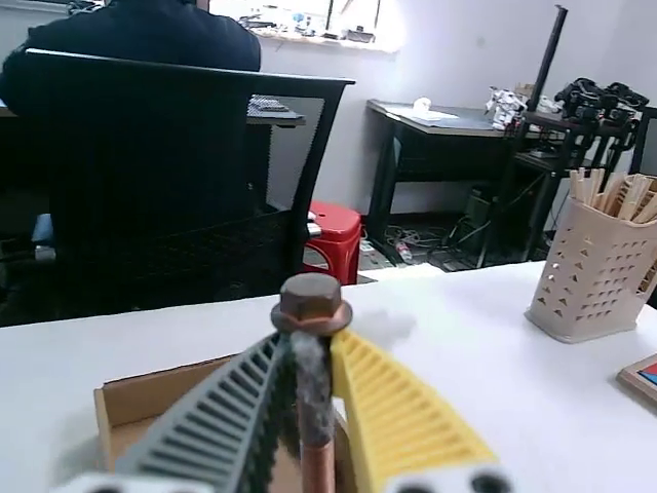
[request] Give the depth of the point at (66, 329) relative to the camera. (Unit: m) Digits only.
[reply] 0.48
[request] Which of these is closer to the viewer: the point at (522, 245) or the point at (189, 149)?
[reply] point at (189, 149)
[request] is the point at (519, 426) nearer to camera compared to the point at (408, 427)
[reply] no
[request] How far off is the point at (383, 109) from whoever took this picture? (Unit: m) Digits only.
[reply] 2.02
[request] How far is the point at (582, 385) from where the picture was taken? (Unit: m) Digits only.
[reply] 0.47
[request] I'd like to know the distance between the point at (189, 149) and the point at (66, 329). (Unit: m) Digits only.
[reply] 0.35
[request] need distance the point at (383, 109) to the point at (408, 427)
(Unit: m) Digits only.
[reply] 2.04
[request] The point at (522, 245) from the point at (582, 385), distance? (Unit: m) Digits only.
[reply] 1.80
